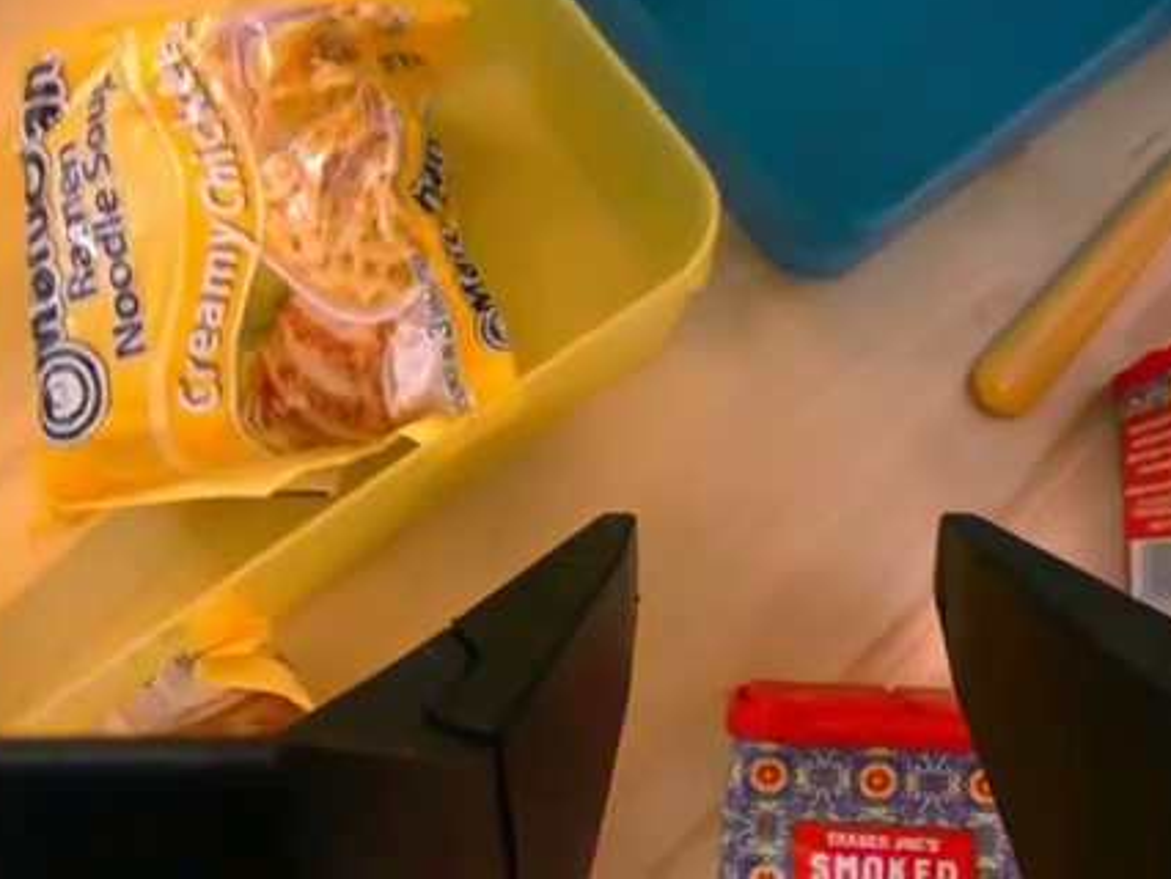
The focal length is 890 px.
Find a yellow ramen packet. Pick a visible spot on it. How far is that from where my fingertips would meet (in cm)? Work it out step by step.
Where the fingertips would meet: at (797, 549), depth ≈ 11.0 cm
Yellow ramen packet: at (270, 328), depth ≈ 19.8 cm
Ahead = object depth - fingertip depth = 19.8 - 11.0 = 8.8 cm
Right of the fingertips ≈ -10.9 cm
Down from the fingertips ≈ -3.4 cm
Total distance = √(ahead² + right² + down²) = √(8.8² + (-10.9)² + (-3.4)²) = 14.4 cm
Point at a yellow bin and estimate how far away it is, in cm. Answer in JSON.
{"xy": [1, 630], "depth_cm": 23.0}
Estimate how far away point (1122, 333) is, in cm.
25.0
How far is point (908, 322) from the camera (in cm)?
25.0
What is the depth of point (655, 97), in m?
0.207
